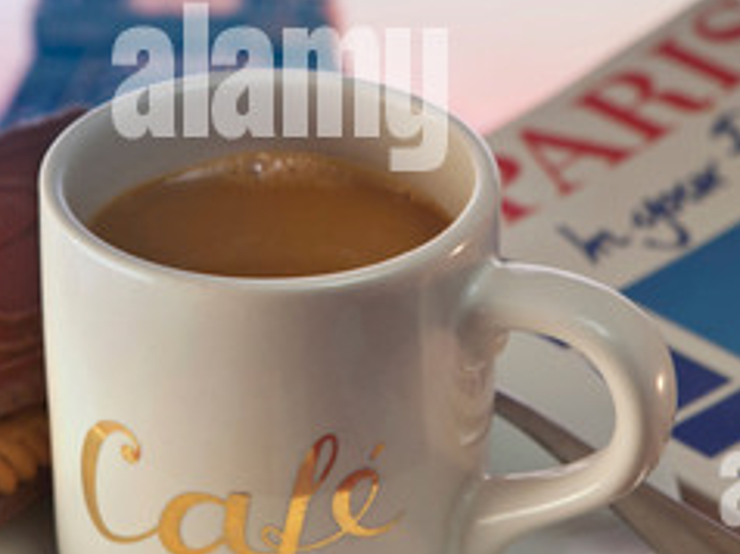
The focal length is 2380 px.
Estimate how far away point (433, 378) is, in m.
0.34
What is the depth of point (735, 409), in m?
0.43
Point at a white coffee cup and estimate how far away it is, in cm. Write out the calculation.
Pixel: (303, 421)
Opposite edges: (54, 446), (670, 378)
Span in the image = sqrt((670 - 54)**2 + (446 - 378)**2) = 620 px
Physical span ~ 8.7 cm
Depth = focal length * physical span / span in the image = 2380 * 8.7 / 620 = 33.4 cm
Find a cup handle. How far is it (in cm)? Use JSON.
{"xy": [620, 375], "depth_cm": 33.2}
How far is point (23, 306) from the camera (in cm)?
38.7
